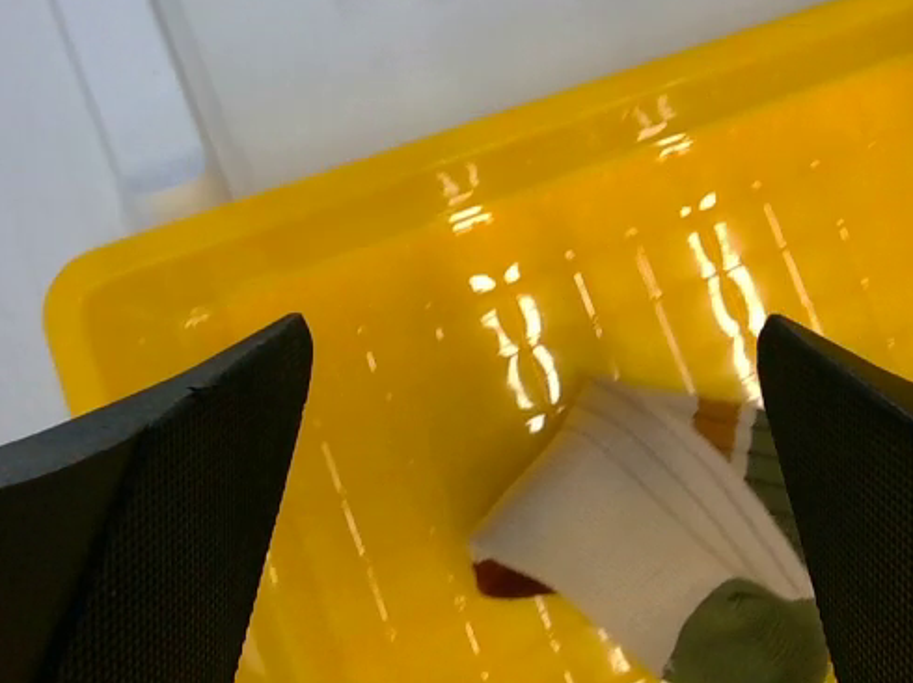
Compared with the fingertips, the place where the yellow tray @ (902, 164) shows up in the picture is higher.
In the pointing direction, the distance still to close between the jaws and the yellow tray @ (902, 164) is 5.4 inches.
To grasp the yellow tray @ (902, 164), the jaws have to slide right.
